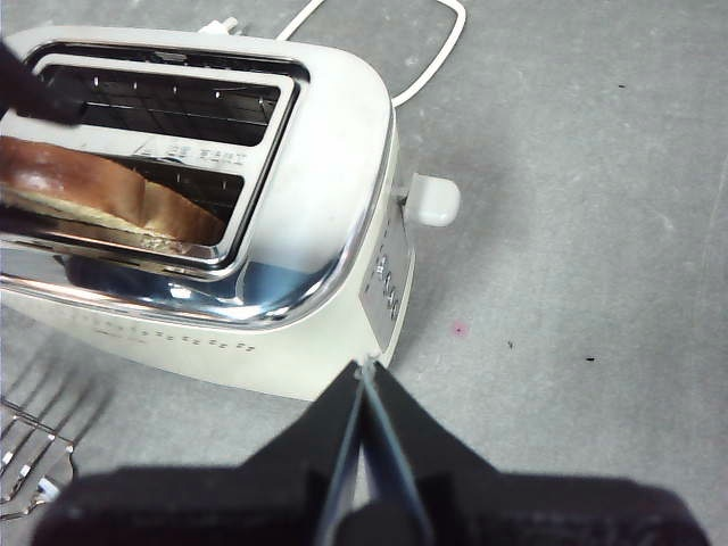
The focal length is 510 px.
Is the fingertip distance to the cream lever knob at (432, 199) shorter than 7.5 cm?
no
